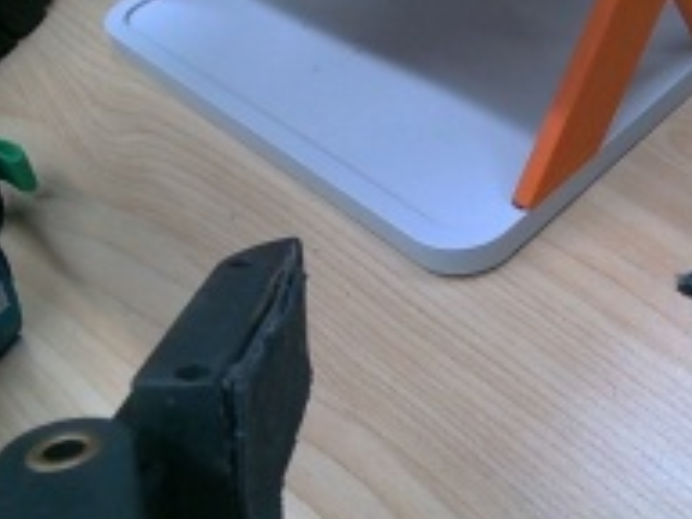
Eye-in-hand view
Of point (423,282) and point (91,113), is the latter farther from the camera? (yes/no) yes
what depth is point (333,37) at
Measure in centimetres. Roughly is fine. approximately 33 centimetres
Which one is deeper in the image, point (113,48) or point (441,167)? point (113,48)
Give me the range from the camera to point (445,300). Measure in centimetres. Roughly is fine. approximately 25 centimetres
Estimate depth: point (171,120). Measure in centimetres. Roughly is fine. approximately 34 centimetres
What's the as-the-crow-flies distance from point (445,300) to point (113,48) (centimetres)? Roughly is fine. approximately 22 centimetres
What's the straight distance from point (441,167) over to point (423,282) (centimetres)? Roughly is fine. approximately 4 centimetres
